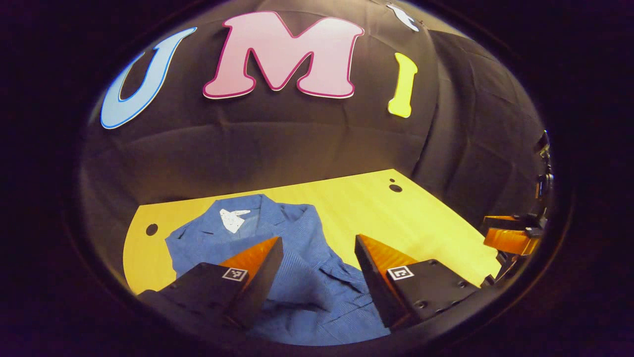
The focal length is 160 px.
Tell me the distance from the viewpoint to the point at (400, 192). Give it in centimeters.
51.2 cm or so.
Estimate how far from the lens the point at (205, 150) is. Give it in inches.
It's about 12.7 in away.
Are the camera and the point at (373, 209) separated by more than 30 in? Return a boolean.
false
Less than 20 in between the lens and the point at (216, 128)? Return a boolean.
true
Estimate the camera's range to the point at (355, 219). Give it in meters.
The camera is 0.393 m from the point at (355, 219).
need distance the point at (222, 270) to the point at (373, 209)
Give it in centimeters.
approx 42.4 cm
